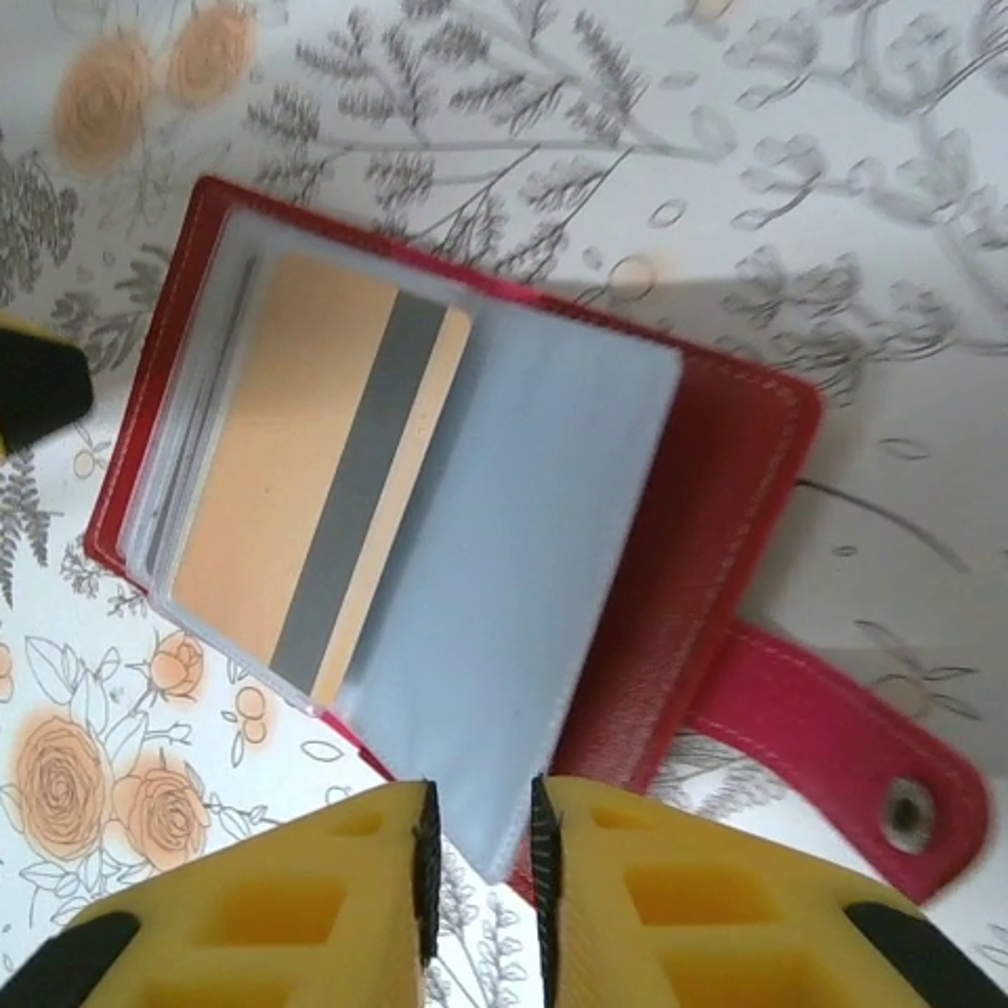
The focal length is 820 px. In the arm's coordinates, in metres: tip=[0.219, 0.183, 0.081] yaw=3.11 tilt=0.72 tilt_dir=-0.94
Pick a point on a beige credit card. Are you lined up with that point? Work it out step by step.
Beige credit card: pixel (351, 358)
Going straight down, the gripper lands at: (649, 728)
Gap right in the image ≈ -0.056 m
Gap up in the image ≈ 0.074 m
Image right, in the arm's axes = (cos(yaw), sin(yaw)) = (cos(3.11), sin(3.11)) = (-1.000, 0.032)
Image up, in the arm's axes = (-sin(yaw), cos(yaw)) = (-0.032, -1.000)
Move = gap right × image right + gap up × image up = -0.056 × (-1.000, 0.032) + 0.074 × (-0.032, -1.000) = (0.054, -0.076) m
New position = tip + move = (0.219, 0.183) + (0.054, -0.076) = (0.273, 0.107) m
Distance to move = √(0.054² + (-0.076)²) = 0.093 m
Lined up (within 0.02 m)? 0.093 ≥ 0.02, so no
